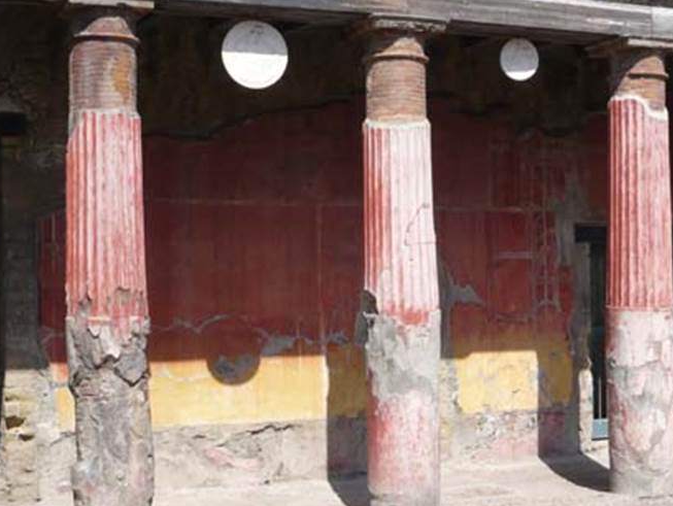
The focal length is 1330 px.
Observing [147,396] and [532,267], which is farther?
[532,267]

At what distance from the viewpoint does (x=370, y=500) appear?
8.20 metres

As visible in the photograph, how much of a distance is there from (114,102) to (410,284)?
6.70 ft

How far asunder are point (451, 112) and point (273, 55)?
2729 millimetres

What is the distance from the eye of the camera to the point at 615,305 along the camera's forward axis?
8837 mm

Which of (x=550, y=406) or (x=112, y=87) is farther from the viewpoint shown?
(x=550, y=406)

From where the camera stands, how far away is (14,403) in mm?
8759

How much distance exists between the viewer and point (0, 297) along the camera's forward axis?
8.86m

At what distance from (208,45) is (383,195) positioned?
2.11m

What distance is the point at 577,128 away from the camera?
10804 mm

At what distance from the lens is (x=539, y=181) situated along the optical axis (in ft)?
34.9

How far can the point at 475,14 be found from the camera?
324 inches

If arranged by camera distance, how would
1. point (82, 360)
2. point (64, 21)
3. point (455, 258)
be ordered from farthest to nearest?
point (455, 258), point (64, 21), point (82, 360)

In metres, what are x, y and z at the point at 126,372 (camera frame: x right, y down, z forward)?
(-1.13, 0.64, 7.21)

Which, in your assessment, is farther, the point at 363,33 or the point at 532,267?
the point at 532,267

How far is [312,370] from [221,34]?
2470 mm

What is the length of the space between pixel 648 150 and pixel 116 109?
3631 mm

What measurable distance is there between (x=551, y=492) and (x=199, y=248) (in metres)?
2.94

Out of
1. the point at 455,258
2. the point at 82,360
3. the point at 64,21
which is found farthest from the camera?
the point at 455,258

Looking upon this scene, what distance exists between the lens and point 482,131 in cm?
1040

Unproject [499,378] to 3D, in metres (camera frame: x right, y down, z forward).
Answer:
(1.27, 0.98, 10.35)

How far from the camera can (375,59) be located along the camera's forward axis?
26.4ft

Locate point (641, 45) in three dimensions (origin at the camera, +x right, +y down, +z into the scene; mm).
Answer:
(2033, -1381, 8831)
